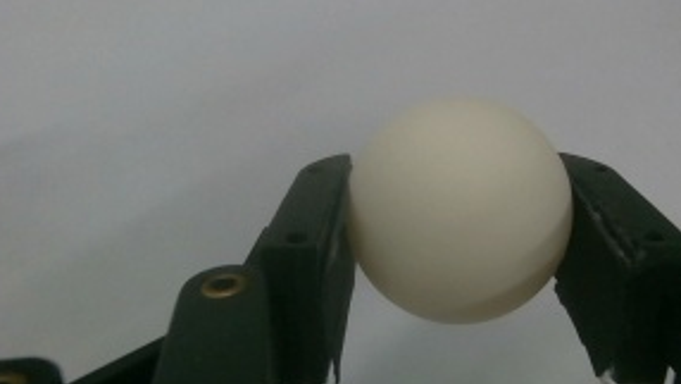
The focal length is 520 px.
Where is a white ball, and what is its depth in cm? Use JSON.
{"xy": [460, 184], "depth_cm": 7.0}
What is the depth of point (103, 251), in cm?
17.4
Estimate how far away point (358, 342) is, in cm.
16.9
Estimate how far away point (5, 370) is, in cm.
5.5
